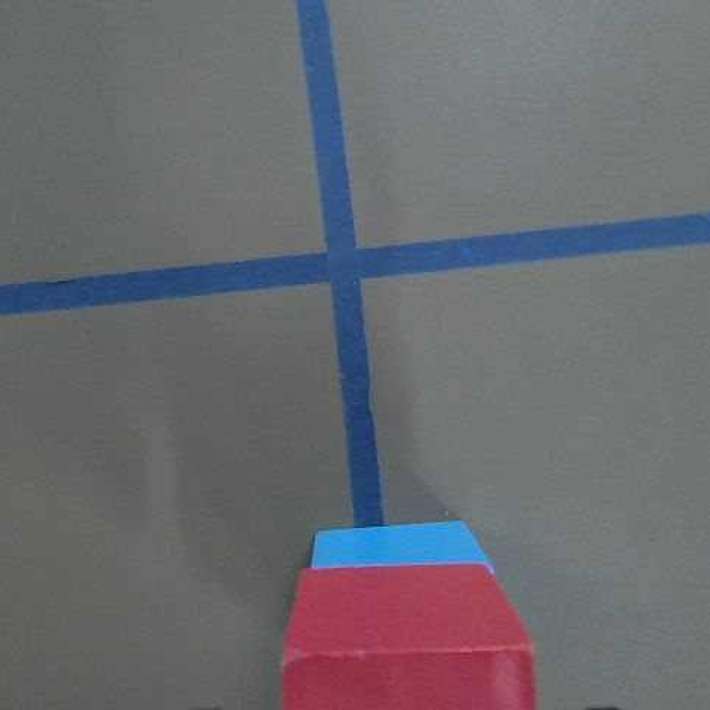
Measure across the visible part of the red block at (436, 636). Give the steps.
Real size ≈ 5.0 cm
Edges: (287, 636), (528, 636)
Apparent size = 528 - 287 = 241 px
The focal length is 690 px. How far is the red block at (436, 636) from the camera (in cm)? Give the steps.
Depth = focal length × real size / apparent size = 690 × 5.0 / 241 = 14.3 cm
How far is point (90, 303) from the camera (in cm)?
22.9
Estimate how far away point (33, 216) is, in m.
0.228
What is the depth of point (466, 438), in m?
0.231
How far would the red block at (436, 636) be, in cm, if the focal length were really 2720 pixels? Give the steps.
Depth = focal length × real size / apparent size = 2720 × 5.0 / 241 = 56.4 cm
